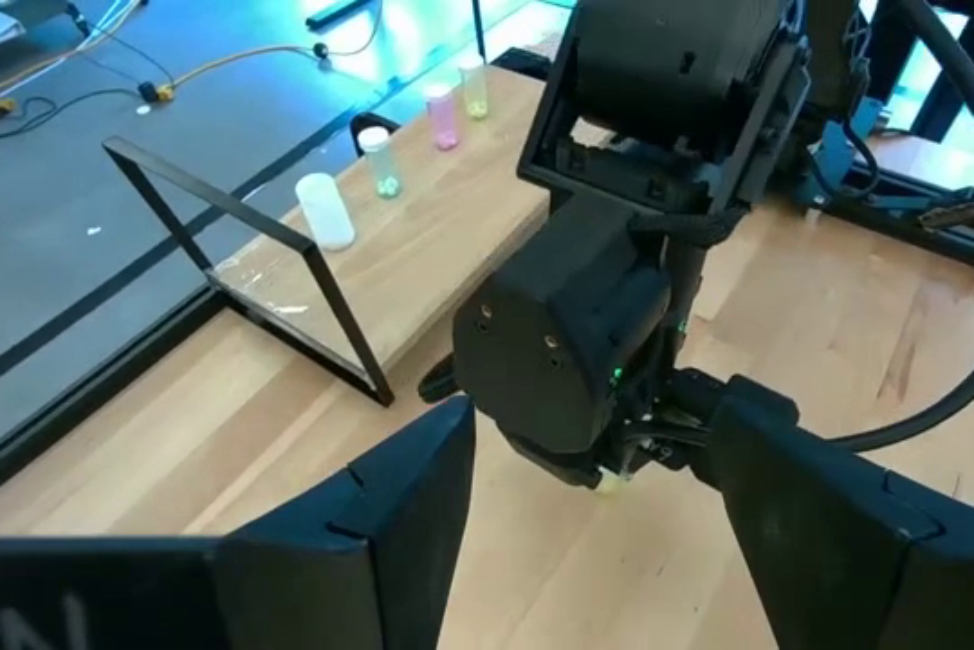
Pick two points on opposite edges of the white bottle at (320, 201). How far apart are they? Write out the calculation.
True size ≈ 6.6 cm
Opposite edges: (310, 174), (339, 247)
Size in the image = sqrt((339 - 310)^2 + (247 - 174)^2) = 79 px
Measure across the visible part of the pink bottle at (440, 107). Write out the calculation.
True size ≈ 5.9 cm
Opposite edges: (437, 86), (448, 148)
Size in the image = sqrt((448 - 437)^2 + (148 - 86)^2) = 63 px
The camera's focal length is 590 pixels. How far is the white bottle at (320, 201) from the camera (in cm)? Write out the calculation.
Depth = focal length * true size / size in the image = 590 * 6.6 / 79 = 49.3 cm
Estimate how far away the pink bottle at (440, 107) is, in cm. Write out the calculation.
Depth = focal length * true size / size in the image = 590 * 5.9 / 63 = 55.3 cm
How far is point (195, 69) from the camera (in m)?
2.456
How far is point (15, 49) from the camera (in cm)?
253.2
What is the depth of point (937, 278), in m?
0.529
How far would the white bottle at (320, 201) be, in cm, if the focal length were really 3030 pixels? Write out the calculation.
Depth = focal length * true size / size in the image = 3030 * 6.6 / 79 = 253.1 cm
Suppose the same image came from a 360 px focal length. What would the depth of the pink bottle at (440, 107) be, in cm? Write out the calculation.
Depth = focal length * true size / size in the image = 360 * 5.9 / 63 = 33.7 cm
